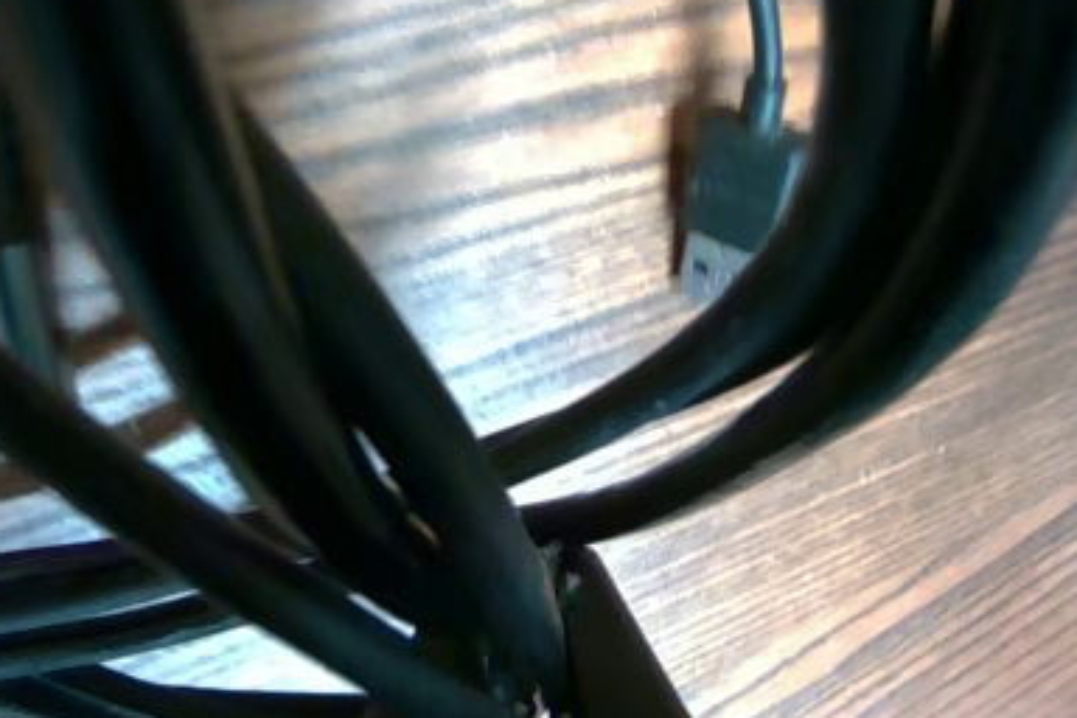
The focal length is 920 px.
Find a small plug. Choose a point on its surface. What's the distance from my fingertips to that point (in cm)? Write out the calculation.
Where the fingertips would meet: pixel (537, 588), depth ≈ 9.5 cm
Small plug: pixel (747, 164), depth ≈ 12.9 cm
Ahead = object depth - fingertip depth = 12.9 - 9.5 = 3.4 cm
Right of the fingertips ≈ 2.9 cm
Down from the fingertips ≈ -4.8 cm
Distance = √(ahead² + right² + down²) = √(3.4² + 2.9² + (-4.8)²) = 6.6 cm
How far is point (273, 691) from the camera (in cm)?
13.6
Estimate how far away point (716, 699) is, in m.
0.188
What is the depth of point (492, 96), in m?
0.116
